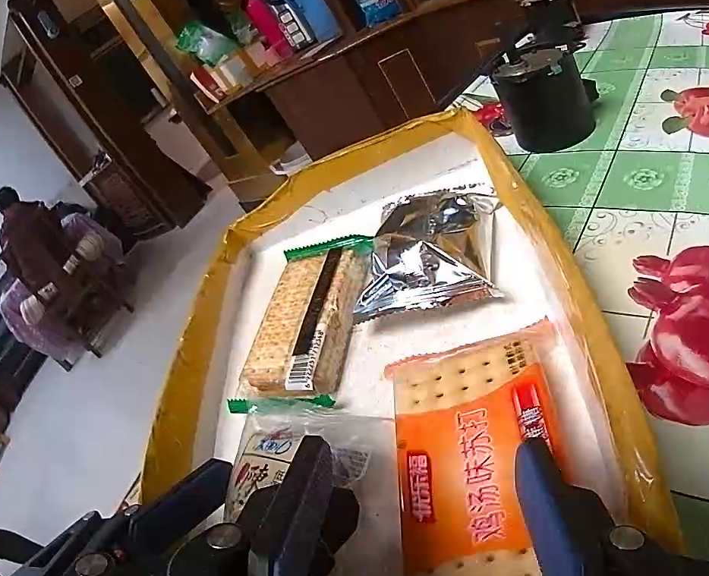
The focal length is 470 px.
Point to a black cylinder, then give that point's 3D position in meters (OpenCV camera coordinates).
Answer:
[542, 105], at (0.113, -0.116, 0.259)

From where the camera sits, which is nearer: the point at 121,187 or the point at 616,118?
the point at 616,118

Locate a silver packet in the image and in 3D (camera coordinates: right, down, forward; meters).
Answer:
(427, 265), at (0.032, -0.010, 0.203)

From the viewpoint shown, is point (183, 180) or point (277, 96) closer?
point (277, 96)

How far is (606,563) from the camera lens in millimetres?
63

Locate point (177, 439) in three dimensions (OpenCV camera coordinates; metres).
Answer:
(-0.090, 0.073, 0.212)

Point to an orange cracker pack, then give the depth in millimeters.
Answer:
[474, 476], 131 millimeters

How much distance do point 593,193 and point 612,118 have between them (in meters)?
0.089

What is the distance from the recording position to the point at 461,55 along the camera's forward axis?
121.7 centimetres

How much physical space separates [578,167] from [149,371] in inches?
90.93

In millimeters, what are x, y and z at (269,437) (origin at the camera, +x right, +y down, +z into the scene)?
(-34, 57, 174)

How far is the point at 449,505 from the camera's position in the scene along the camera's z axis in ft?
0.421

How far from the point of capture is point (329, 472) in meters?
0.111

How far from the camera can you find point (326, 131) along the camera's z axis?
1.565 meters

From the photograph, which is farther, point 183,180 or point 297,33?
point 183,180

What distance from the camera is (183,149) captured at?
3804 millimetres

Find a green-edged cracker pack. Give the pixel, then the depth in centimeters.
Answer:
(310, 316), 23.2 centimeters

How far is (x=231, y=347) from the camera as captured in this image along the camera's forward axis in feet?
0.914

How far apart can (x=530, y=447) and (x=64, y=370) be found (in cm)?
373.6

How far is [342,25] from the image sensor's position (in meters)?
1.348

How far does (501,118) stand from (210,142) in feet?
6.846
